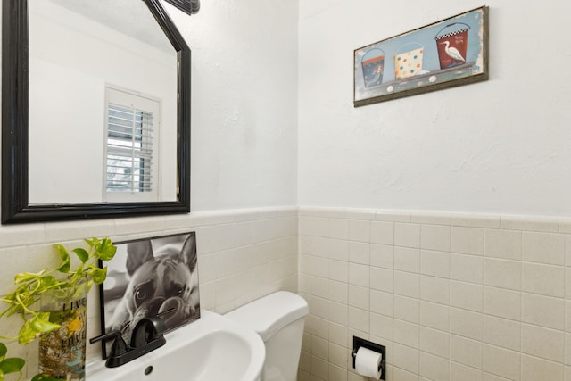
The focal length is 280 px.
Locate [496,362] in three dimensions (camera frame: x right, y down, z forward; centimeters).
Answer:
(80, 65, 106)

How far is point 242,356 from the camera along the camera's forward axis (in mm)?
881

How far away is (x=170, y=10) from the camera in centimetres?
103

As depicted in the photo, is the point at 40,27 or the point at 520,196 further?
the point at 520,196

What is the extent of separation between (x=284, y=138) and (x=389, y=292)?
0.95 m

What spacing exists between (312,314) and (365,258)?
47cm

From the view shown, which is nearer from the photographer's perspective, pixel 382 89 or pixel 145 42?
pixel 145 42

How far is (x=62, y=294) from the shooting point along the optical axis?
67 centimetres

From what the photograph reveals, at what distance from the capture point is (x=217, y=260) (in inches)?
46.3

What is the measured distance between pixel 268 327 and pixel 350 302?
1.66 ft

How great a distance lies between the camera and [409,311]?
49.2 inches

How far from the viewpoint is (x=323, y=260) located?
60.3 inches

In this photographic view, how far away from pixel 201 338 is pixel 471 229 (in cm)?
109

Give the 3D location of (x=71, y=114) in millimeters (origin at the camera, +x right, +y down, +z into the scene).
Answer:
(-598, -212, 784)

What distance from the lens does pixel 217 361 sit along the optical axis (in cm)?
93

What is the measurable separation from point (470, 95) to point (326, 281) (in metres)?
1.09

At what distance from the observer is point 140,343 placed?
0.84 meters

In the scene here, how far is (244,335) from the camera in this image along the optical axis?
36.2 inches

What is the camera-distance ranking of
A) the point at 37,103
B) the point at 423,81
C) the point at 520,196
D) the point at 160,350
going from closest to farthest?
the point at 37,103
the point at 160,350
the point at 520,196
the point at 423,81

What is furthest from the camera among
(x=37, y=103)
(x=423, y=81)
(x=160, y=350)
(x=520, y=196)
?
(x=423, y=81)

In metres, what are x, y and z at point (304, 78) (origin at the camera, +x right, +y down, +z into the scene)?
(0.11, -0.65, 1.64)

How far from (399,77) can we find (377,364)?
4.32 ft

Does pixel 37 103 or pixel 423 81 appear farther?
pixel 423 81
